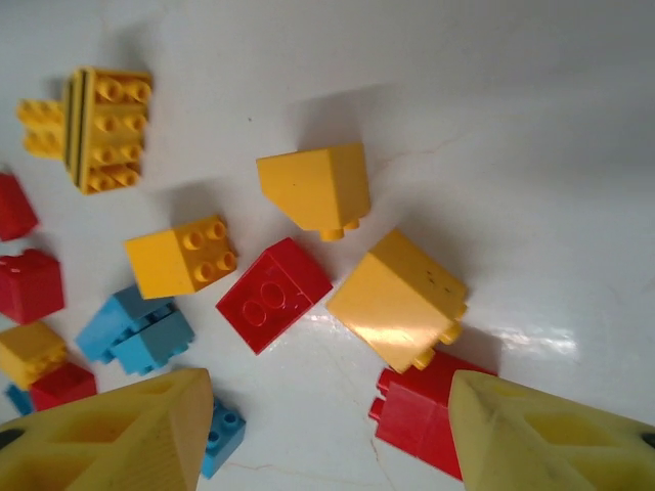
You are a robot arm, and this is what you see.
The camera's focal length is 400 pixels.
far object pixel column 187, row 382 vs the red brick at column 424, row 414:
The red brick at column 424, row 414
far object the yellow brick at column 399, row 298 vs pixel column 317, row 404:
Pixel column 317, row 404
far object pixel column 238, row 332 vs pixel column 215, row 398:
Pixel column 215, row 398
far object pixel column 162, row 151 vs pixel column 165, row 411:
Pixel column 162, row 151
range to pixel column 228, row 74:
181 mm
straight-line distance the red brick at column 424, row 414 to pixel column 215, row 398:
152 mm
